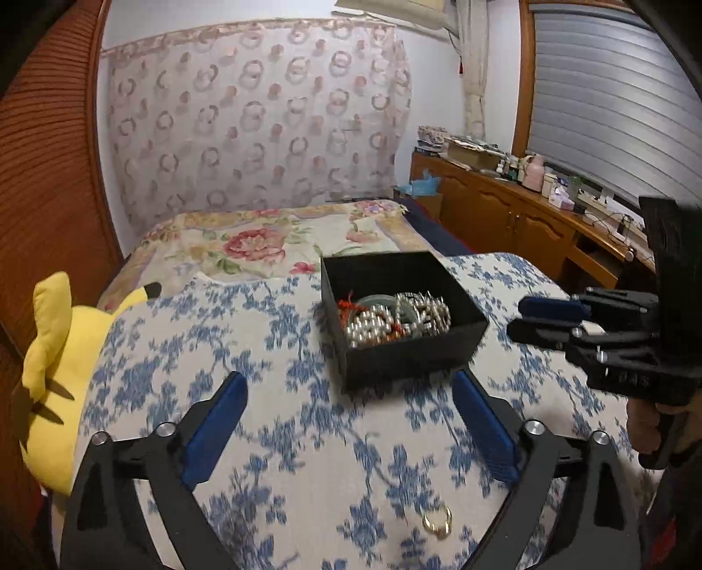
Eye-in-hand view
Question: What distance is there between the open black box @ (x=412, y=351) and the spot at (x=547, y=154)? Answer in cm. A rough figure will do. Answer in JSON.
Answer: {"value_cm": 200}

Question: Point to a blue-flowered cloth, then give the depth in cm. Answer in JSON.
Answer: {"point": [281, 351], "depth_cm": 25}

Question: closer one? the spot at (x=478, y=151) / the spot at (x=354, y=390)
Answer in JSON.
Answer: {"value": "spot at (x=354, y=390)"}

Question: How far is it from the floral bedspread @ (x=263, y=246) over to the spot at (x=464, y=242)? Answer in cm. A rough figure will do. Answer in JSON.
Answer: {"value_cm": 136}

